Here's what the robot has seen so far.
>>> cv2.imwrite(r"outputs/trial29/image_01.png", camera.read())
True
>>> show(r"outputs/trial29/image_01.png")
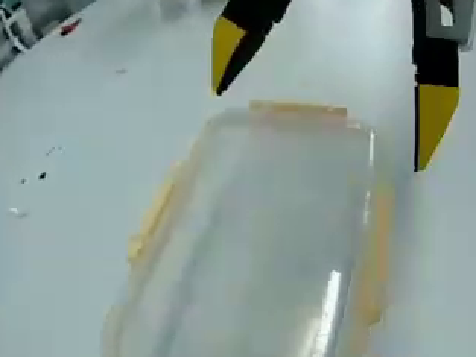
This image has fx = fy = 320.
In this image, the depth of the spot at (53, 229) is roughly 274 millimeters.
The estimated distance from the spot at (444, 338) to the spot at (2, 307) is 364 millimeters.
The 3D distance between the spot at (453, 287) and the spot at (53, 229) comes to 342 millimeters.
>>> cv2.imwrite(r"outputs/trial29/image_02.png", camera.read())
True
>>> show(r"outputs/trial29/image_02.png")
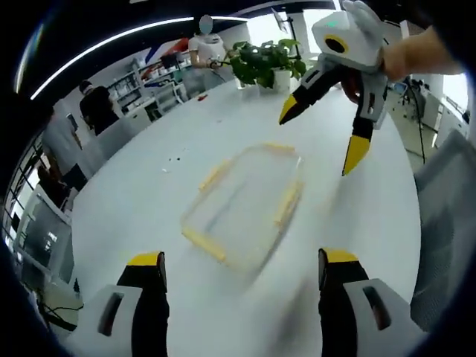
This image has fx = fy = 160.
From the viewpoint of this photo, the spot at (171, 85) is 2341 millimeters away.
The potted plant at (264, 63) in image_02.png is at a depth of 535 millimeters.
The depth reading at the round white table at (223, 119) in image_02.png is 557 millimeters.
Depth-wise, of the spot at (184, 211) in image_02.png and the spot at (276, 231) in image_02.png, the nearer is the spot at (276, 231) in image_02.png.
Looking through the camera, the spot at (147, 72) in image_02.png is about 3301 millimeters away.
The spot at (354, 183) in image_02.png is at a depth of 238 millimeters.
